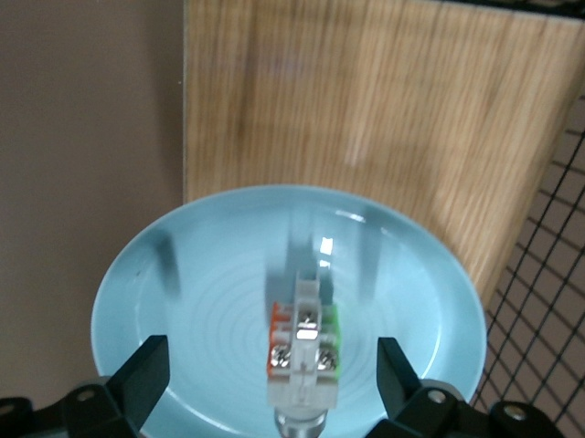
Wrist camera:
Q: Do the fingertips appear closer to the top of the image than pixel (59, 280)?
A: no
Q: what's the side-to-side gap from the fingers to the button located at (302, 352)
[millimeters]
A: right by 13 millimeters
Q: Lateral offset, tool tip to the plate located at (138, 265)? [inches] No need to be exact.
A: left by 2 inches
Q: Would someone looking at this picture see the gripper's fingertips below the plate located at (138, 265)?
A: yes
